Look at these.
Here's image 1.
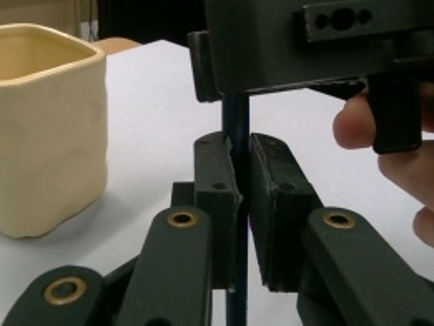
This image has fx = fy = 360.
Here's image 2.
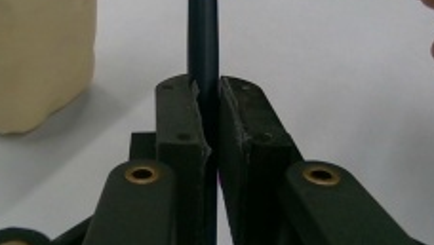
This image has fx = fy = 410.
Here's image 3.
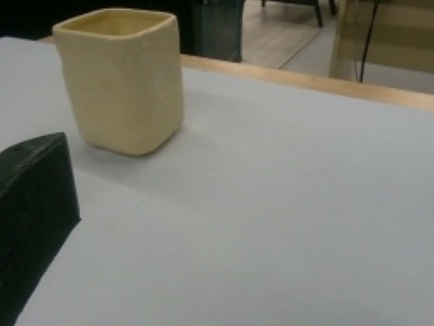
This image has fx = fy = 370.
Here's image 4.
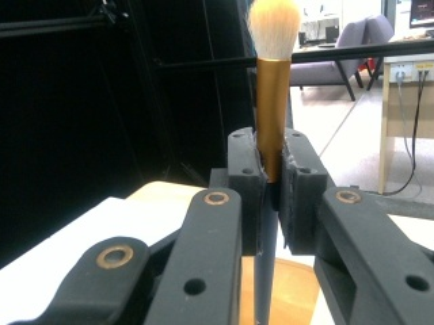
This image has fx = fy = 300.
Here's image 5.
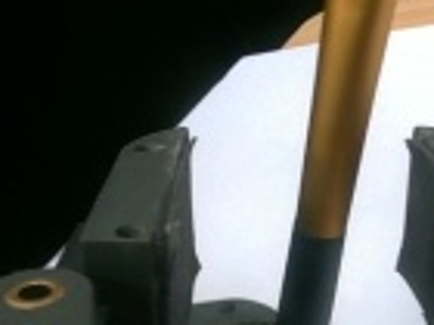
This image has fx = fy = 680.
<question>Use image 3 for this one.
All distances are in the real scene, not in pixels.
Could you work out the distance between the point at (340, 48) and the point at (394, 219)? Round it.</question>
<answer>About 147 cm apart.</answer>
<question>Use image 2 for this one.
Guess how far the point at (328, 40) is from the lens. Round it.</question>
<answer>38 cm.</answer>
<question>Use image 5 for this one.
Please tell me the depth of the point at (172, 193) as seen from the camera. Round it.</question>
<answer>Looks like 9 cm.</answer>
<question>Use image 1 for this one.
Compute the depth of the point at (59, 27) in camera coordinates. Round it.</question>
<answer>The point at (59, 27) sits about 175 cm away.</answer>
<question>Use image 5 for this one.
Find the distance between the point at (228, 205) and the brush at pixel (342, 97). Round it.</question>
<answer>About 35 cm apart.</answer>
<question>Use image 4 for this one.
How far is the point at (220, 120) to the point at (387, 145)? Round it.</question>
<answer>They're about 86 cm apart.</answer>
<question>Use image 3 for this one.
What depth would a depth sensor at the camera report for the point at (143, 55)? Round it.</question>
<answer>Roughly 29 cm.</answer>
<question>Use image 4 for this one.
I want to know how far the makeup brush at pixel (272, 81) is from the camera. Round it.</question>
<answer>9 cm or so.</answer>
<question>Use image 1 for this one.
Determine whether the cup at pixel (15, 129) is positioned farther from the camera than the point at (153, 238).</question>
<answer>Yes</answer>
